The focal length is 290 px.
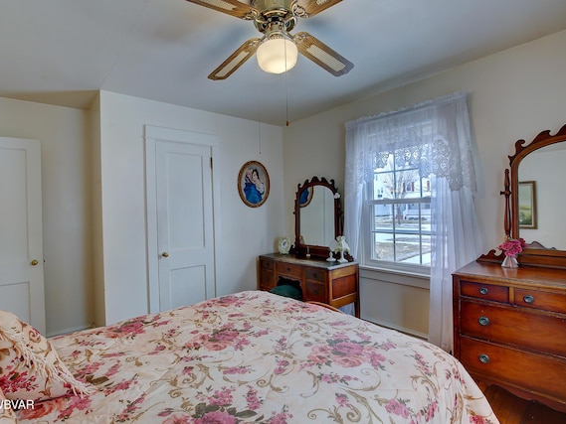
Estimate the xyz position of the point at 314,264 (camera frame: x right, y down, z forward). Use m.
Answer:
(0.32, 0.54, 2.99)

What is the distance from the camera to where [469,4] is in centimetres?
166

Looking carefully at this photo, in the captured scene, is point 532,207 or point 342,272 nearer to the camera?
point 532,207

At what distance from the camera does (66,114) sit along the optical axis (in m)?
2.85

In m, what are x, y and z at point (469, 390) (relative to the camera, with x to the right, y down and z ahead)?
(0.77, 0.75, 1.24)

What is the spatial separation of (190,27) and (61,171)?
6.96ft

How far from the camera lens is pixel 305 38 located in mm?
1493

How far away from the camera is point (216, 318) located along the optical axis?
1.58m

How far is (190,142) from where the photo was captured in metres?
3.11

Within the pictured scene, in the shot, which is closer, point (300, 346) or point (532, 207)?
point (300, 346)

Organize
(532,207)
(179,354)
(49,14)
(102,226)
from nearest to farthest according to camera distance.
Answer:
(179,354) < (49,14) < (532,207) < (102,226)

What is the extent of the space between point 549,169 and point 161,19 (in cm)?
272

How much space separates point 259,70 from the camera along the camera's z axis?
232cm

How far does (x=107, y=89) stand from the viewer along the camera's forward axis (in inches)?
99.9

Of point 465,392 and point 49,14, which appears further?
point 49,14

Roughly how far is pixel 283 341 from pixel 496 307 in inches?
56.3

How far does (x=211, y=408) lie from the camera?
0.83m

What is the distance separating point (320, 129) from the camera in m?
3.52

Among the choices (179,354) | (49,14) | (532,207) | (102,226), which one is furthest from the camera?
(102,226)

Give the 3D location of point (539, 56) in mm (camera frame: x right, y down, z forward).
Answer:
(1793, -1094, 2104)

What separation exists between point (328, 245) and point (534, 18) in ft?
7.90

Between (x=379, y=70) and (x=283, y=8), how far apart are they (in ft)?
4.35

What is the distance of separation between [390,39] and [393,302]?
228 cm
